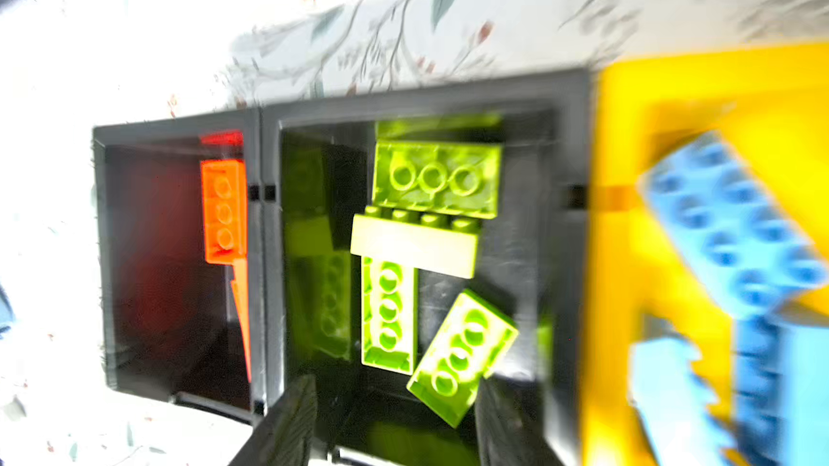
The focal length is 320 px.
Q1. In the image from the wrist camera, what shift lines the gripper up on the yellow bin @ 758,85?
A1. The move is 8.6 cm to the right and 7.8 cm up.

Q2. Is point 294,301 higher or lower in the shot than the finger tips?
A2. In the shot, point 294,301 appears higher than the finger tips.

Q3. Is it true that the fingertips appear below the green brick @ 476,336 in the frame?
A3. Yes.

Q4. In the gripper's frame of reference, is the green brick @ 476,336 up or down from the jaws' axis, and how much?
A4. For the arm to point straight at the green brick @ 476,336, its up/down shift in gripper coordinates is 4.3 cm down.

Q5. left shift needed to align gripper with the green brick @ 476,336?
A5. No.

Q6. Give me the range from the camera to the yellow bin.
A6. I'd say 7.8 cm.

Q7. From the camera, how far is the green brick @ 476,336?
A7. Approximately 17.0 cm.

